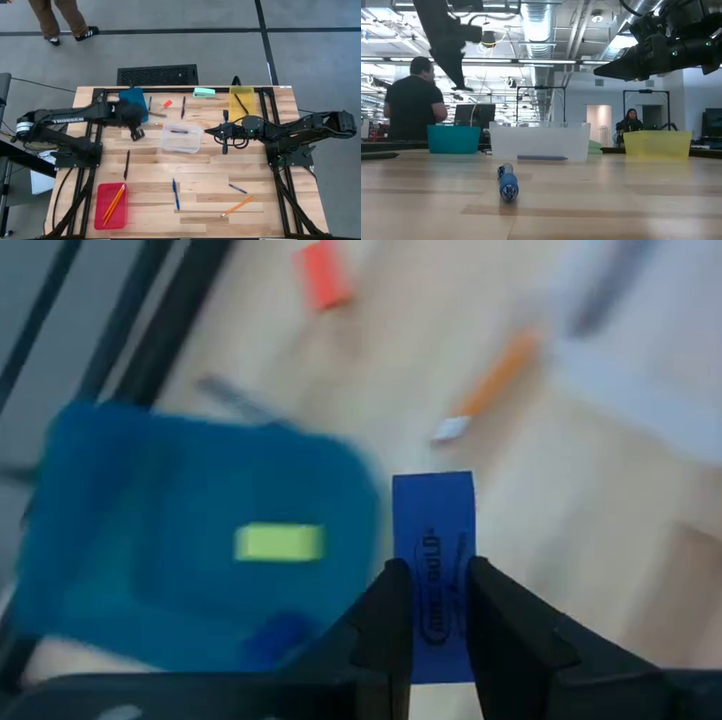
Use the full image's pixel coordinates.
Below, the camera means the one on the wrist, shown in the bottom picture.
### how wide would u say the little yellow eraser seen at (279, 541) is
(Unit: cm)
A grasp on the little yellow eraser seen at (279, 541) requires a jaw opening of about 2.3 cm.

### Range to the small flat blue eraser seen at (433, 577), in cm?
From the viewpoint of this photo, the small flat blue eraser seen at (433, 577) is 10.3 cm away.

### Give the depth of the little yellow eraser seen at (279, 541) relative to the camera. (Unit: cm)
Looking through the camera, the little yellow eraser seen at (279, 541) is about 27.3 cm away.

